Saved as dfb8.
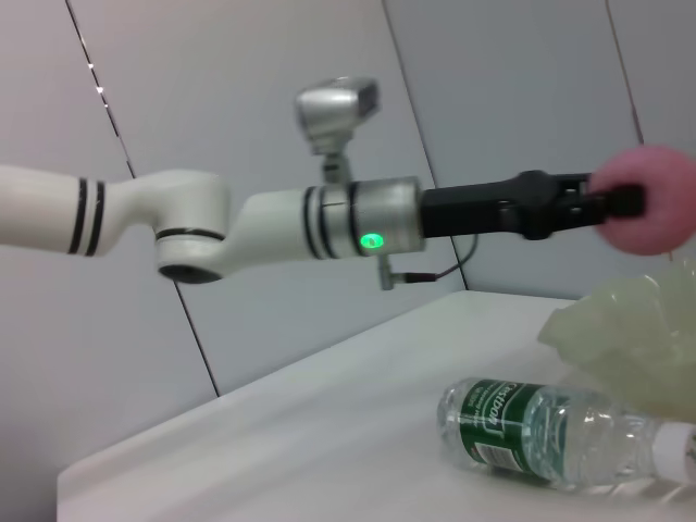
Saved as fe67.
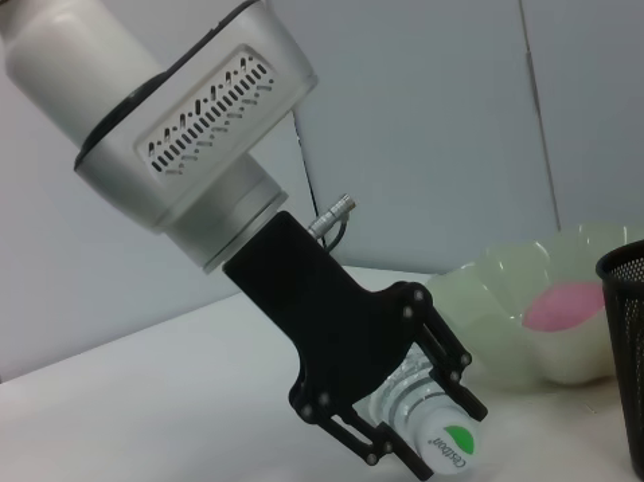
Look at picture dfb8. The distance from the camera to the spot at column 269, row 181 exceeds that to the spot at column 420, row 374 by 17.6 centimetres.
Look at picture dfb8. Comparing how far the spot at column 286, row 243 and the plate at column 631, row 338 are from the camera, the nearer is the spot at column 286, row 243.
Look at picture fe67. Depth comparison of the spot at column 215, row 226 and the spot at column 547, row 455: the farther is the spot at column 547, row 455.
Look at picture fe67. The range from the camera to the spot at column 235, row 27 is 33.1 centimetres.
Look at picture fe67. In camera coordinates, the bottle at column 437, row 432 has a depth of 40.7 centimetres.
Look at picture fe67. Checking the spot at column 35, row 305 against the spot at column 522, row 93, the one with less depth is the spot at column 522, row 93.
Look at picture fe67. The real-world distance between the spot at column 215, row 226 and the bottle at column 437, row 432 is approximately 15.3 centimetres.
